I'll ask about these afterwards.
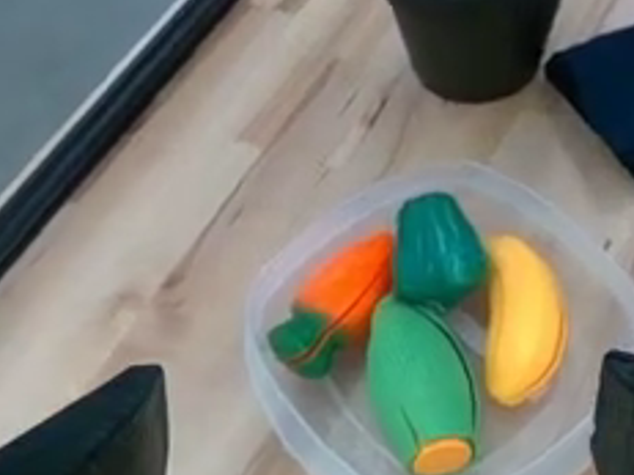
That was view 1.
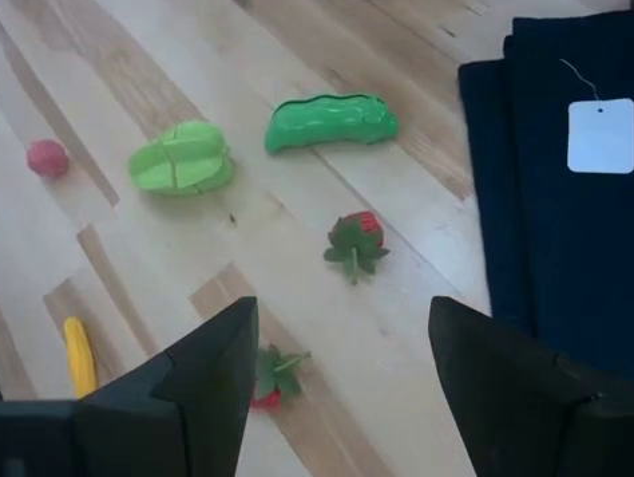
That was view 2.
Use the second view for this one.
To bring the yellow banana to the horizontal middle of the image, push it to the right.
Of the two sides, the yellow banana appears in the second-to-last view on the right.
